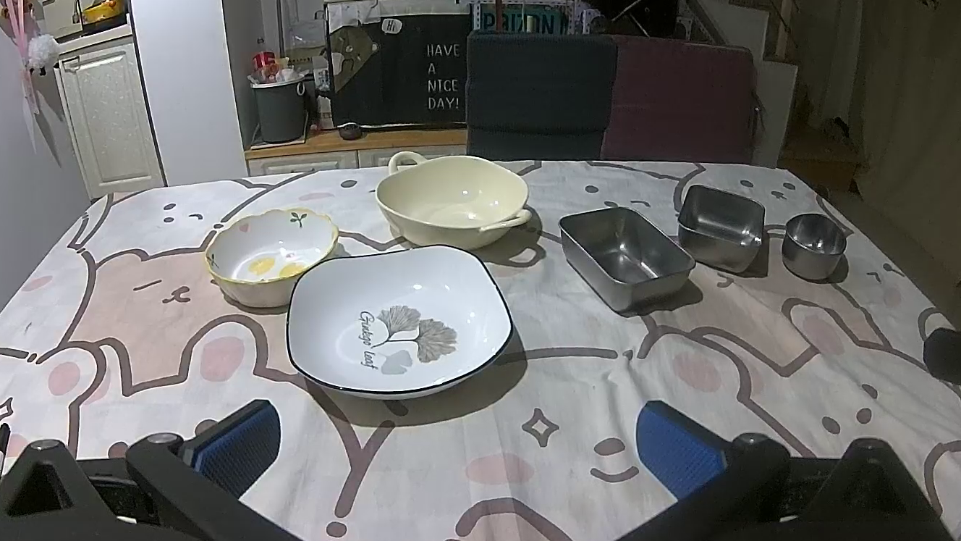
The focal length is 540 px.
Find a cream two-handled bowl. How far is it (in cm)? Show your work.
Pixel: (449, 200)
Endpoints: (376, 196), (522, 206)
Span in pixels = √((522 − 376)² + (206 − 196)²) = 146 px
True span ≈ 17.2 cm
Distance = focal length × true span / span in pixels = 540 × 17.2 / 146 = 63.6 cm
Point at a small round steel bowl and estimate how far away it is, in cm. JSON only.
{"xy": [799, 256], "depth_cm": 54.8}
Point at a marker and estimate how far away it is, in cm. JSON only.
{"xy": [3, 429], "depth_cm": 36.3}
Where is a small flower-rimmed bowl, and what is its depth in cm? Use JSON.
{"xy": [260, 256], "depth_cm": 59.6}
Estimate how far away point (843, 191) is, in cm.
253.2
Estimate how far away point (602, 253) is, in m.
0.606
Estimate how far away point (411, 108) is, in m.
2.251
